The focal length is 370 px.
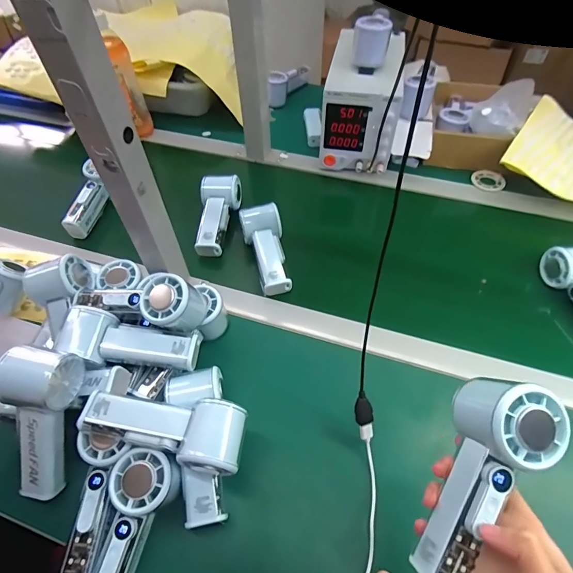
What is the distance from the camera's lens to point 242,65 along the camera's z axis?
0.606 metres

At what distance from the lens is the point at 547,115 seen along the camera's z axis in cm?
68.5

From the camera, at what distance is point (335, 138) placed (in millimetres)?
657

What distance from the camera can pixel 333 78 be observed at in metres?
0.620

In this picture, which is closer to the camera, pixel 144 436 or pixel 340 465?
pixel 144 436

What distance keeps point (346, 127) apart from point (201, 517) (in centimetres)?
59.9

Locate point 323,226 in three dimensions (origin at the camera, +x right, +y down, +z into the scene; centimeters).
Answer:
(8.2, -13.1, 81.8)

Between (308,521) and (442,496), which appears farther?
(308,521)

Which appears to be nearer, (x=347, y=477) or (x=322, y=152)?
(x=347, y=477)

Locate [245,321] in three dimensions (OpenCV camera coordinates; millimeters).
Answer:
(-57, 48, 513)

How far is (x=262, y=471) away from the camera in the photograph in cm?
41.9

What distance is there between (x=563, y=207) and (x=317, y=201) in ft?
1.423

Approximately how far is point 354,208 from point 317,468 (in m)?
0.535

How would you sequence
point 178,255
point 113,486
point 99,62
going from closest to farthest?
point 99,62, point 113,486, point 178,255

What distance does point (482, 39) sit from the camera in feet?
7.157

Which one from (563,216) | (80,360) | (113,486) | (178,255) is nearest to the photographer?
(113,486)

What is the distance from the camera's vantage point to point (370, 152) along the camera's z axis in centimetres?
66.3

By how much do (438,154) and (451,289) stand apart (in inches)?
12.89

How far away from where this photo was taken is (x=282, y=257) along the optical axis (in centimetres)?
55.5

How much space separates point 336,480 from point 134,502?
204 mm

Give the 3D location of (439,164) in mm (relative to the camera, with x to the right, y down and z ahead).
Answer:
(299, -238, 727)

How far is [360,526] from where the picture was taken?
0.371 metres

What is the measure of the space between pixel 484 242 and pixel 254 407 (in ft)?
2.165
